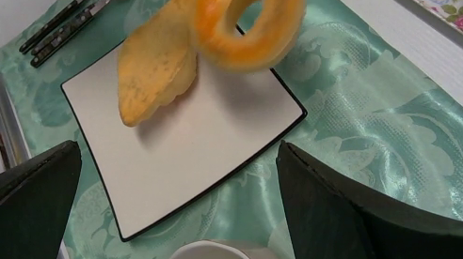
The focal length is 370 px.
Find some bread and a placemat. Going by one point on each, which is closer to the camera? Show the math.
Bread: at (157, 56), depth ≈ 36.8 cm
Placemat: at (380, 123), depth ≈ 31.1 cm
Comparison: 31.1 < 36.8
Closer to the camera: placemat
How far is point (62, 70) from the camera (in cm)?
49.3
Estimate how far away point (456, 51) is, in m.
0.309
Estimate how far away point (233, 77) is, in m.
0.374
